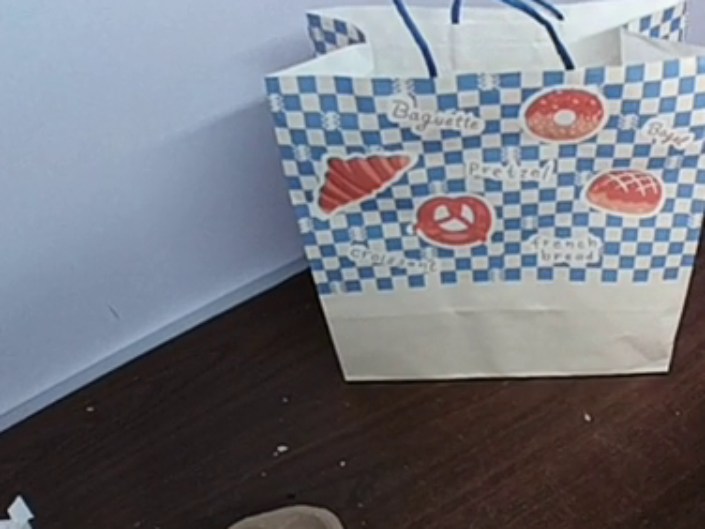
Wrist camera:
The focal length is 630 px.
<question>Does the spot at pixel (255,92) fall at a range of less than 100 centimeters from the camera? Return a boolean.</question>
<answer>true</answer>
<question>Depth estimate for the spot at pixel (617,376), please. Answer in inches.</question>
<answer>19.1 inches from the camera.</answer>
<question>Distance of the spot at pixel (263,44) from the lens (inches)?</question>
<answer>Around 20.6 inches.</answer>
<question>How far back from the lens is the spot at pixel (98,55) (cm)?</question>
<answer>Roughly 46.6 centimeters.</answer>
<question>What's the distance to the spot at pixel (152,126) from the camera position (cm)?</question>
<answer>52.3 centimeters.</answer>
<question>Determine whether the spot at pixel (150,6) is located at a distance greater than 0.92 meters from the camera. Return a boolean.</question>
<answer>false</answer>
